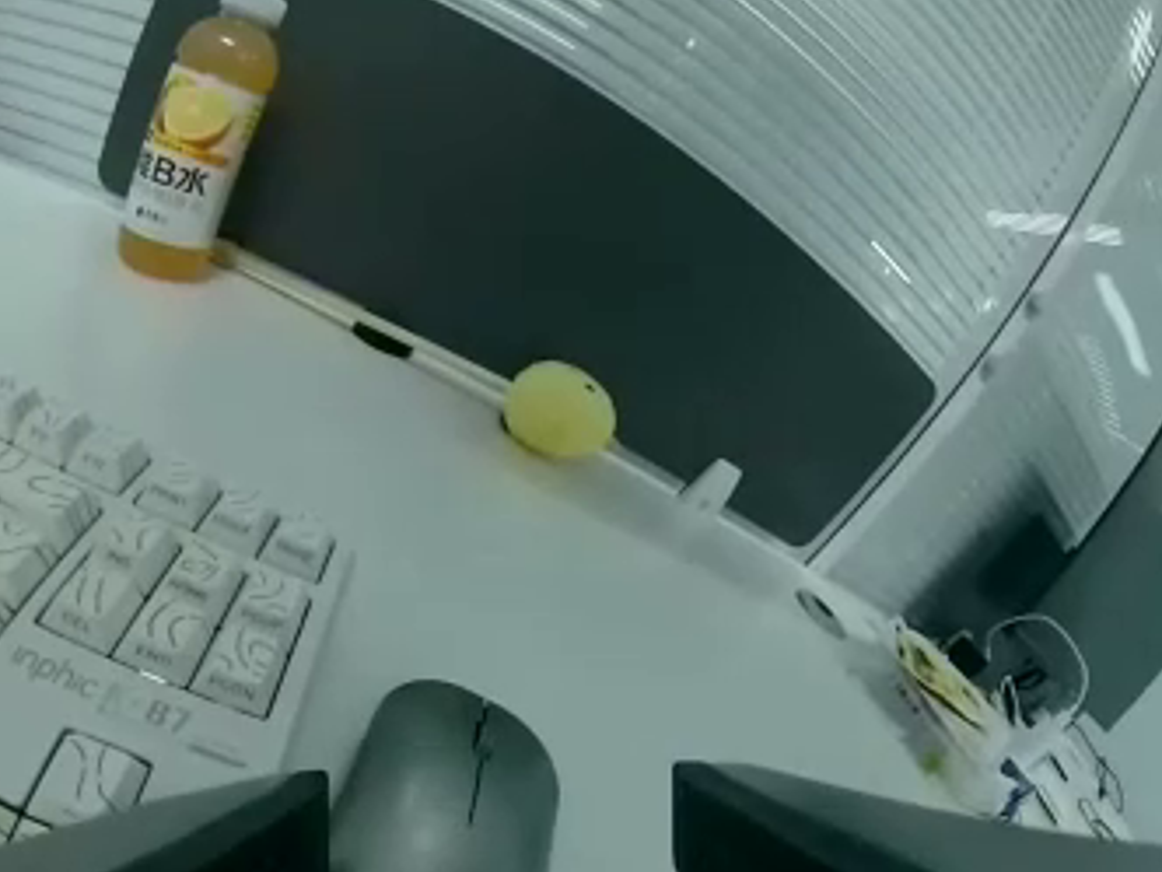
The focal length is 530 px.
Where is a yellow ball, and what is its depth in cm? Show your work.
Pixel: (561, 411)
Edges: (502, 411), (614, 411)
Apparent size = 614 - 502 = 112 px
Physical size: about 8.0 cm
Distance from the camera = focal length * physical size / apparent size = 530 * 8.0 / 112 = 37.9 cm
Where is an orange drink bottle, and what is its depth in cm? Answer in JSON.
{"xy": [197, 131], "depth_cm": 23.6}
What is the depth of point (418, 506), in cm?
24.9
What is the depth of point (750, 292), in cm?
39.3
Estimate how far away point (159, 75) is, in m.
0.273
